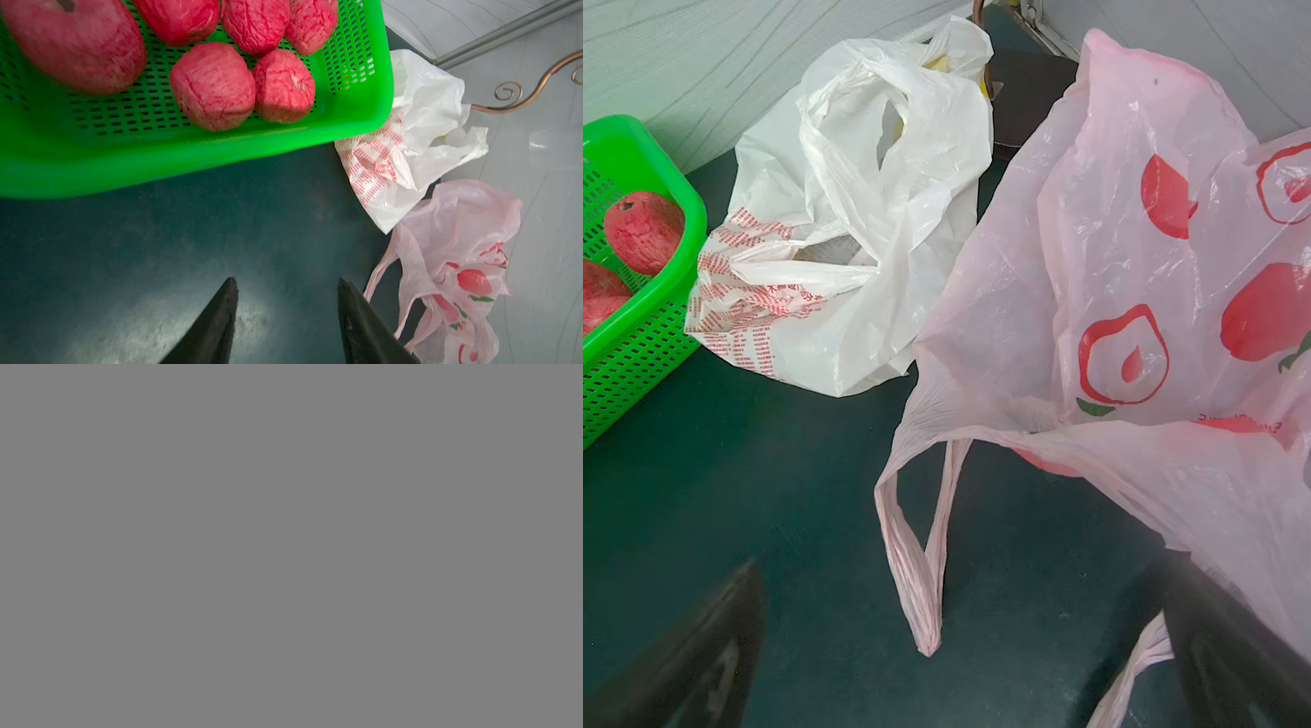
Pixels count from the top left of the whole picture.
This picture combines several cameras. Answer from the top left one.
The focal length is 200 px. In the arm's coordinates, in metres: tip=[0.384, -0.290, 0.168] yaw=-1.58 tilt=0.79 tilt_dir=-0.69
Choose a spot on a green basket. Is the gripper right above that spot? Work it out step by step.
Green basket: at (190, 163)
Spot straight below the gripper: (214, 241)
Gap right in the picture ≈ -0.038 m
Gap up in the picture ≈ 0.064 m
Picture right, in the arm's axes = (cos(yaw), sin(yaw)) = (cos(-1.58), sin(-1.58)) = (-0.009, -1.000)
Picture up, in the arm's axes = (-sin(yaw), cos(yaw)) = (1.000, -0.009)
Move = gap right × picture right + gap up × picture up = -0.038 × (-0.009, -1.000) + 0.064 × (1.000, -0.009) = (0.064, 0.037) m
Target = tip + move = (0.384, -0.290) + (0.064, 0.037) = (0.448, -0.253) m
Length of the move = √(0.064² + 0.037²) = 0.074 m
Lined up (within 0.02 m)? 0.074 ≥ 0.02, so no
